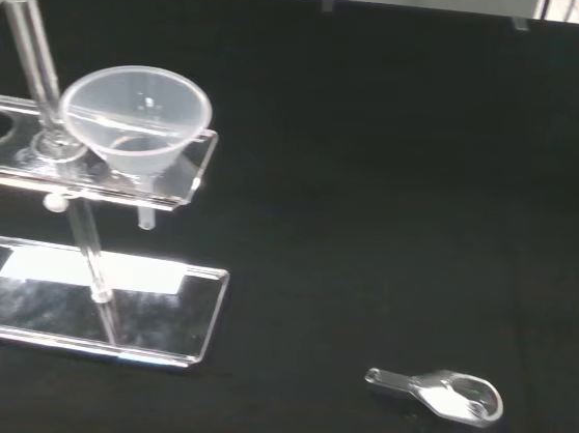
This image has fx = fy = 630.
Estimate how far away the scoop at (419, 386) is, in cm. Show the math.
Actual size ≈ 10.8 cm
Edges: (368, 372), (503, 409)
Size in the image = √((503 − 368)² + (409 − 372)²) = 140 px
Distance from the camera = focal length × actual size / size in the image = 630 × 10.8 / 140 = 48.6 cm
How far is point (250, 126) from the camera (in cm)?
74.8
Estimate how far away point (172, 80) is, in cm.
42.7
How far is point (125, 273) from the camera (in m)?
0.576
